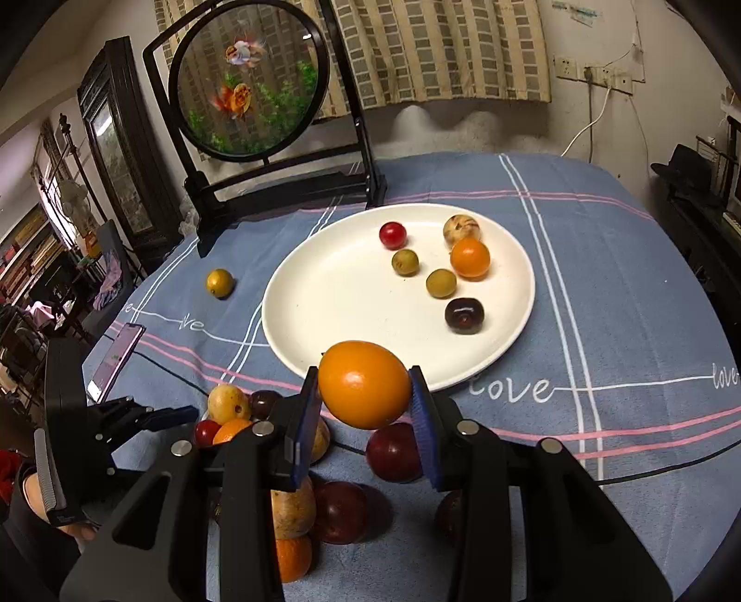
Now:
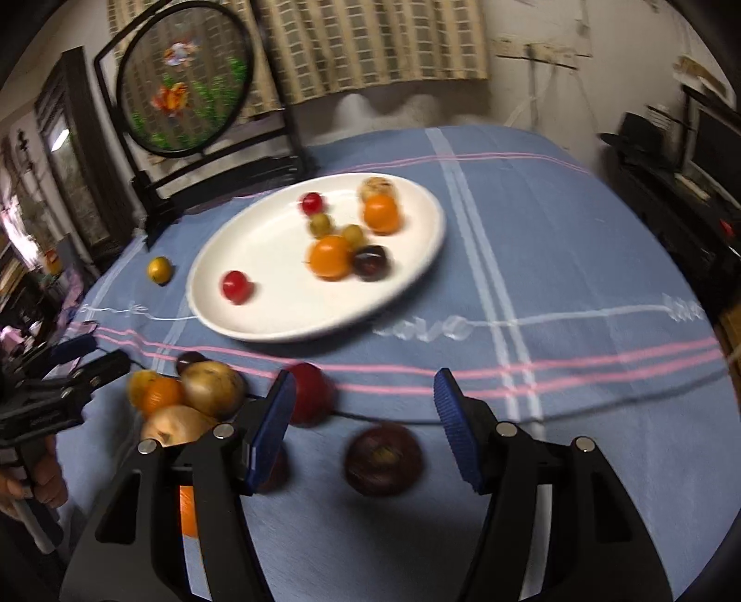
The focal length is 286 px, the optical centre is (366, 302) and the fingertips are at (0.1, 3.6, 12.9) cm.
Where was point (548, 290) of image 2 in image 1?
[619, 356]
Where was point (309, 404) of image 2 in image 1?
[404, 462]
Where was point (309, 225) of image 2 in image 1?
[391, 258]
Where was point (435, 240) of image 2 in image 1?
[528, 298]
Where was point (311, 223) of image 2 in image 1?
[395, 258]
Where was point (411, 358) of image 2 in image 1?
[502, 420]
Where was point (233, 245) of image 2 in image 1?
[307, 269]
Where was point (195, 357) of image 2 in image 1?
[272, 396]
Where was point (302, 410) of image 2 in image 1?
[396, 467]
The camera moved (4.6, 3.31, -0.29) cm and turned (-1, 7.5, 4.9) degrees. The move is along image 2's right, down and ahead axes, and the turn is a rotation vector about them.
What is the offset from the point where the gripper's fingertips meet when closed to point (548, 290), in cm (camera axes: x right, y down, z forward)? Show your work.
In image 1: (619, 356)
Lens distortion: too large to triangulate
Depth by eye ≈ 18.5 cm
Right of the camera ≈ 13.7 cm
Down from the camera ≈ -0.9 cm
From the fingertips = (right, down, depth) − fingertips = (13.7, -0.9, 18.5) − (0.1, 3.6, 12.9) = (13.6, -4.5, 5.6) cm
Between the fingers? no
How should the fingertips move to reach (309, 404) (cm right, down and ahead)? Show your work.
In image 1: (404, 462)
Lens distortion: too large to triangulate
Depth by eye ≈ 15.0 cm
Right of the camera ≈ -3.2 cm
Down from the camera ≈ 5.7 cm
From the fingertips = (right, down, depth) − fingertips = (-3.2, 5.7, 15.0) − (0.1, 3.6, 12.9) = (-3.3, 2.1, 2.1) cm
Between the fingers? no
